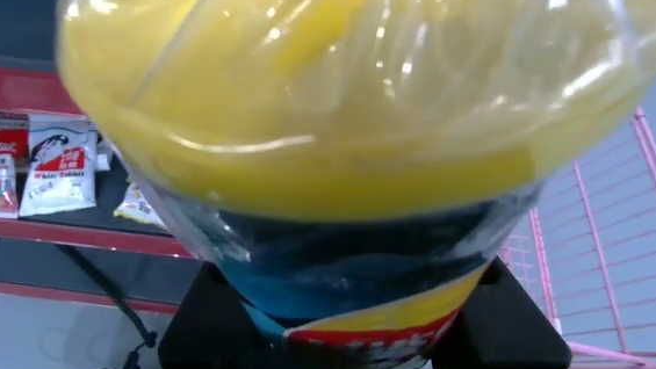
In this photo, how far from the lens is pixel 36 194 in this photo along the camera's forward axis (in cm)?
67.2

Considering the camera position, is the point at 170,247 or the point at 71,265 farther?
the point at 71,265

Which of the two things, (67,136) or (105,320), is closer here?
(67,136)

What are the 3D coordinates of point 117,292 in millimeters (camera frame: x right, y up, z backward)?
(-575, -297, -1011)

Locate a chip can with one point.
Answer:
(334,113)

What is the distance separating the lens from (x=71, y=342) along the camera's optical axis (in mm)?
989

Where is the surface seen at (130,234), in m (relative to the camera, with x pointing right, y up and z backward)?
(-0.363, -0.093, -0.681)

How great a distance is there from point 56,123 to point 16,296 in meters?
0.641

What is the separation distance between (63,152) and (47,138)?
4.6 cm

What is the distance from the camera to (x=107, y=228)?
0.679 meters

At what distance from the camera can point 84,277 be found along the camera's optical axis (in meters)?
1.017

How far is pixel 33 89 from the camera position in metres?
0.312

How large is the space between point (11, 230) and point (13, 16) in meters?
0.513

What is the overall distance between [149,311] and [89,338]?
16.7cm

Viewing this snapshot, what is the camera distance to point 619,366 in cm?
44.4

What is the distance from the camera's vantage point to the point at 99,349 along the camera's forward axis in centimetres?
98.6

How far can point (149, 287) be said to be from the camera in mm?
1017

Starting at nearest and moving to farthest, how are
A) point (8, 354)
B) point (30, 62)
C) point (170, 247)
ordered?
point (30, 62) < point (170, 247) < point (8, 354)
